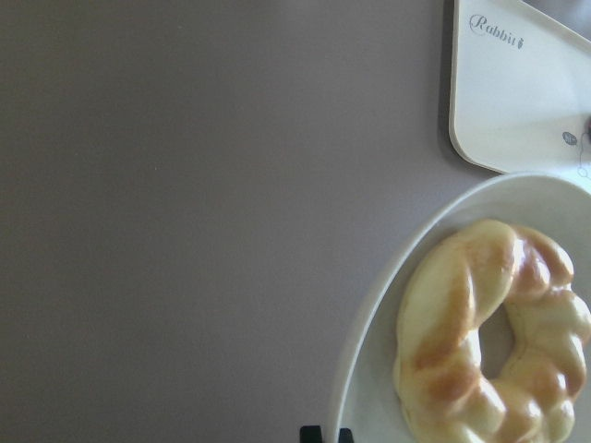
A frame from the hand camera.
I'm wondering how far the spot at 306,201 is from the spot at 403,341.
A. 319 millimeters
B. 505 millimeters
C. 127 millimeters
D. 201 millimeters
D

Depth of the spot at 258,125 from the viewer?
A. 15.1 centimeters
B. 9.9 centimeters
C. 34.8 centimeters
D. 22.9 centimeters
C

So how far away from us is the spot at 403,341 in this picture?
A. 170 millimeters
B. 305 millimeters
A

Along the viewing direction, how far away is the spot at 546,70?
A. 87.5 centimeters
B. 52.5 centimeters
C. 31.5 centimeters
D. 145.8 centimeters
B

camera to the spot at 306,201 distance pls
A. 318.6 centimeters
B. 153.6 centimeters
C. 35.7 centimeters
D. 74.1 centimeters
C

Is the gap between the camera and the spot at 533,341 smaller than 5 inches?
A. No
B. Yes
A

